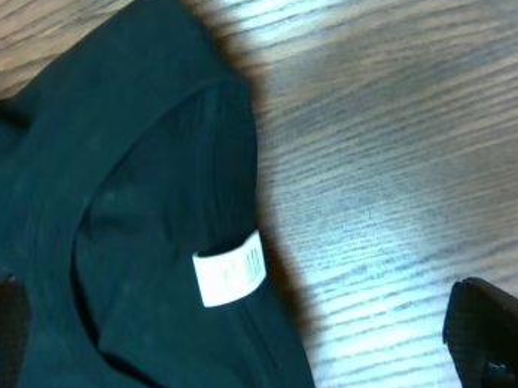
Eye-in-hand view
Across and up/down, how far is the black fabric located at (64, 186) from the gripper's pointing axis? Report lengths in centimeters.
left: 9.1 cm and down: 6.2 cm

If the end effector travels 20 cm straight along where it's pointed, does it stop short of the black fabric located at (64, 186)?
no

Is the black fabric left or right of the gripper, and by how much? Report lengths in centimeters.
left: 9.1 cm

